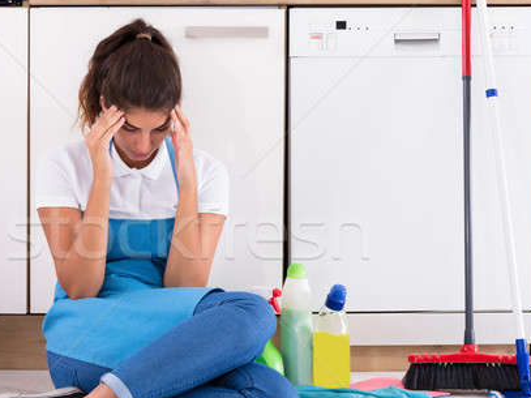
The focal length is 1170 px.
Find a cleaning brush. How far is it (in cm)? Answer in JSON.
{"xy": [466, 372], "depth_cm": 259.8}
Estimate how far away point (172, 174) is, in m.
2.489
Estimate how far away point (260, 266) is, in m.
2.821
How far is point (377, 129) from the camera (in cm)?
279.4
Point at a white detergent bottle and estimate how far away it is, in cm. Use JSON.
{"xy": [296, 326], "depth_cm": 265.4}
